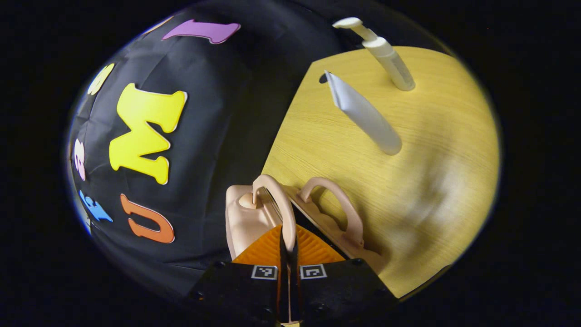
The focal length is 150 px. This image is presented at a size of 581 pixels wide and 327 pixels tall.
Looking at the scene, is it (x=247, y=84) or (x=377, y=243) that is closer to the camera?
(x=377, y=243)

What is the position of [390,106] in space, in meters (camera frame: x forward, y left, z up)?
(0.175, -0.163, 0.107)

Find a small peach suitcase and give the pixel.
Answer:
(243, 218)

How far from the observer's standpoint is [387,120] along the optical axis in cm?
17.8

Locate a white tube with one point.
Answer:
(363,118)

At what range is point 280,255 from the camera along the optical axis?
8.4cm

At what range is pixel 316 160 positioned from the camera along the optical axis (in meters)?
0.284

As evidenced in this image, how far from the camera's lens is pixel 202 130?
309 millimetres

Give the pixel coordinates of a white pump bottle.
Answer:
[390, 59]

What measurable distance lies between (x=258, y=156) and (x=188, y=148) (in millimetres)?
204

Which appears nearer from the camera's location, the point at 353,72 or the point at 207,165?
the point at 353,72

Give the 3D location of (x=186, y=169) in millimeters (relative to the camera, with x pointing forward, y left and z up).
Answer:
(323, 287, -15)

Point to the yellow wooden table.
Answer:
(431, 159)

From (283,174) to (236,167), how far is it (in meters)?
0.139

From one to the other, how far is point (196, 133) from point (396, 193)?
1.426 ft

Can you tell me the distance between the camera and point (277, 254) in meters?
0.085

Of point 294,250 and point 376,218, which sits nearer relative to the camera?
point 294,250

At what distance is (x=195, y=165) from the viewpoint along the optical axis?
0.331 meters

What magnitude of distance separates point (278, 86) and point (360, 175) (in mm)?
347

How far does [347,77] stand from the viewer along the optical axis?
25.3cm

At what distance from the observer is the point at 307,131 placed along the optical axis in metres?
0.325
